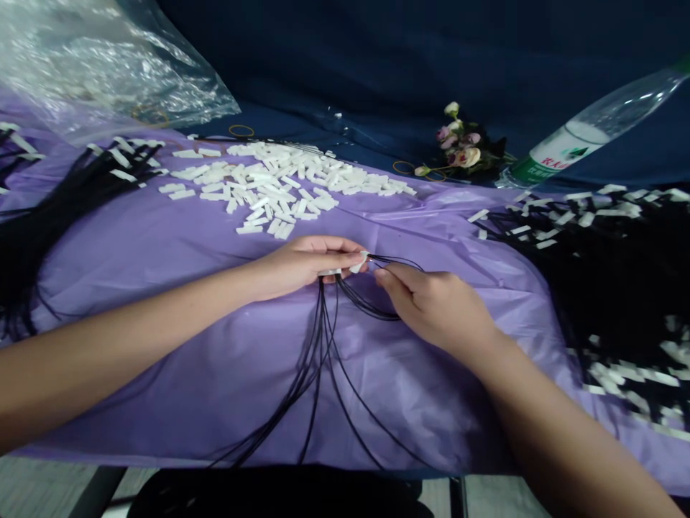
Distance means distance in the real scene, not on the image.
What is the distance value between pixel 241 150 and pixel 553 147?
46.2cm

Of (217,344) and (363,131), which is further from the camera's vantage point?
(363,131)

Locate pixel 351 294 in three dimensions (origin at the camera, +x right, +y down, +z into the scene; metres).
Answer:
(0.006, 0.048, 0.235)

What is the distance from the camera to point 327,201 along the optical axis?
1.069ft

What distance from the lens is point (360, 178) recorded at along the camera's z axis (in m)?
0.365

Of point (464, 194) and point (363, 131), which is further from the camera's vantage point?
point (363, 131)

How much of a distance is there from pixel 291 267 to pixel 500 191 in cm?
40.5

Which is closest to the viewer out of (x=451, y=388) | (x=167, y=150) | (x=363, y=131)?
(x=451, y=388)

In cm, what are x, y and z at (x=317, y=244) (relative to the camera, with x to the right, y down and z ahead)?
(-2.8, -1.9, 22.4)

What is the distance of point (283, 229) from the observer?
284mm

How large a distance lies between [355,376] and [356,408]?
0.030 meters

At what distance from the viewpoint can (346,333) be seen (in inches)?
8.97

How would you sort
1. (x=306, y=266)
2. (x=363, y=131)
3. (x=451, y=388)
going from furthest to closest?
(x=363, y=131) > (x=451, y=388) > (x=306, y=266)

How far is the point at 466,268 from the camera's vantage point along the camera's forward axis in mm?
311

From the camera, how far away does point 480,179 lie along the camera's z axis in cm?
42.3

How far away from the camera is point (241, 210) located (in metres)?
0.291

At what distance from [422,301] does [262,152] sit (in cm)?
36.5

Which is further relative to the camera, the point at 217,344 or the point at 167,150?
the point at 167,150

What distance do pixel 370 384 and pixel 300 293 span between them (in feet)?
0.419

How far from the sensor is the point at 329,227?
0.309 meters

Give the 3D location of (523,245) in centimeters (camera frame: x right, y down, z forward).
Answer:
(26.4, -2.6, 35.4)

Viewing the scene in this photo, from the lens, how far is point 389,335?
0.238 m

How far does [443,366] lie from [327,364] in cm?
11.8
